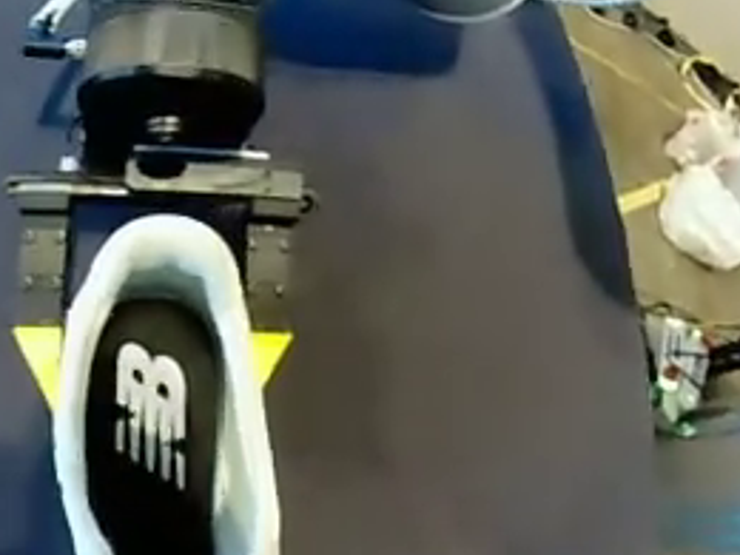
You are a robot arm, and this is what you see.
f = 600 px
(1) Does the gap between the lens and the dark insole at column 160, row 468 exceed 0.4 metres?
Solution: no
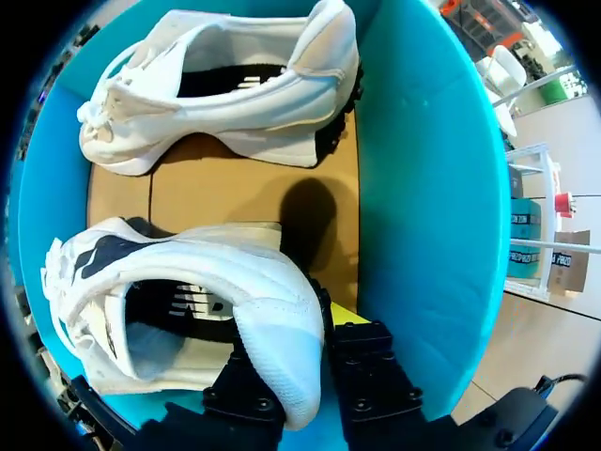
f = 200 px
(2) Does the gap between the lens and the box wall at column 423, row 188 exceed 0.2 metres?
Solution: no
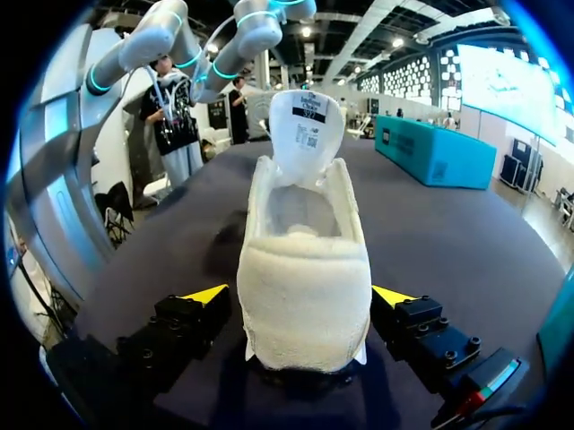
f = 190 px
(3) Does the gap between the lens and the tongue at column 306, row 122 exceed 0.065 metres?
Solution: yes
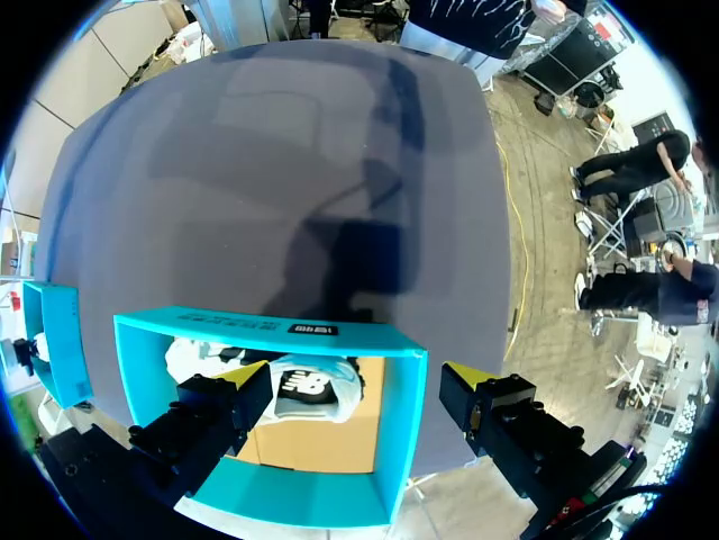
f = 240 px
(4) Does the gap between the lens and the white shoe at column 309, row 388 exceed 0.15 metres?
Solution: yes
